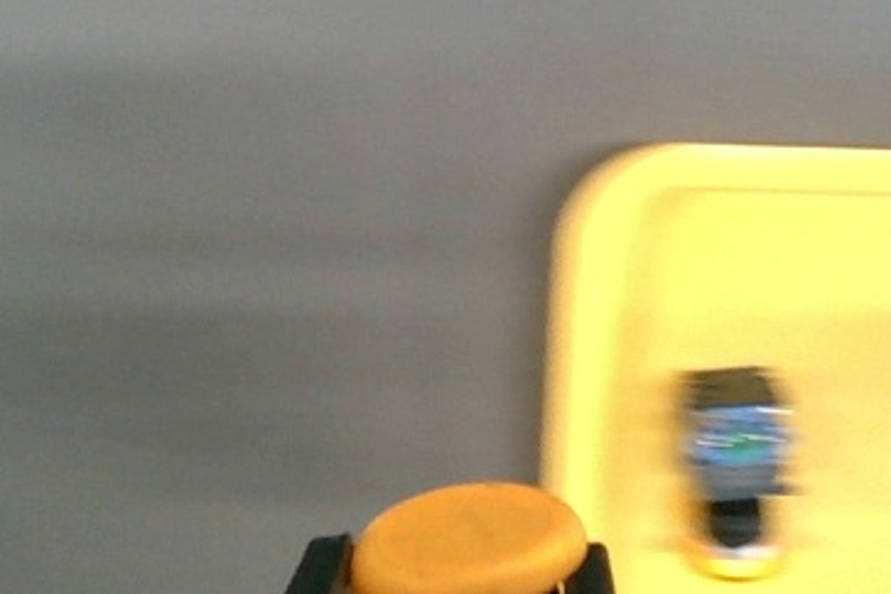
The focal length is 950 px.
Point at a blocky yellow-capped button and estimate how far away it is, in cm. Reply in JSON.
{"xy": [457, 558], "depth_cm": 14.0}
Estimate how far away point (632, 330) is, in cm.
34.3
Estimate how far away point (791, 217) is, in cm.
33.8
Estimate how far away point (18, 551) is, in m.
0.393
